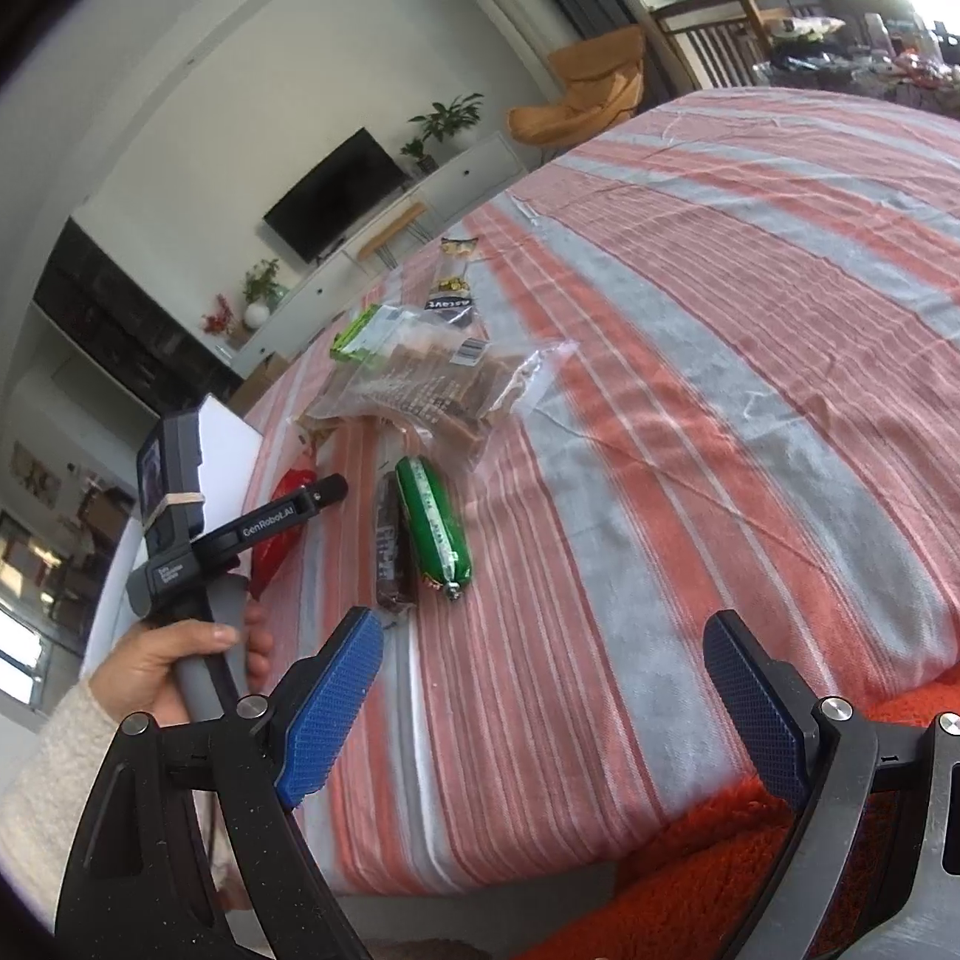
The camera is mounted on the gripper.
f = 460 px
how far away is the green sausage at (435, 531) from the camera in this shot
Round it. Around 20 cm
